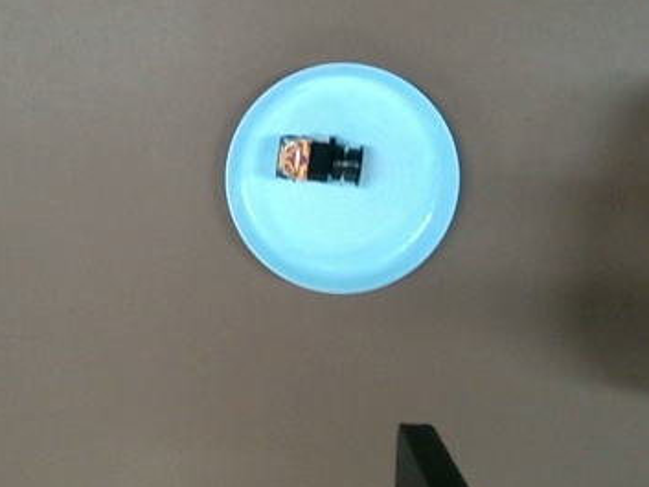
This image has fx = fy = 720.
Tell me the distance from the camera to the light blue plate at x=326, y=236. Roughly is fine. Don't use digits.
Answer: Fifty-nine centimetres
Could you tell me the width of the light blue plate at x=326, y=236? Roughly is fine. Don't use digits.
Answer: Nineteen centimetres
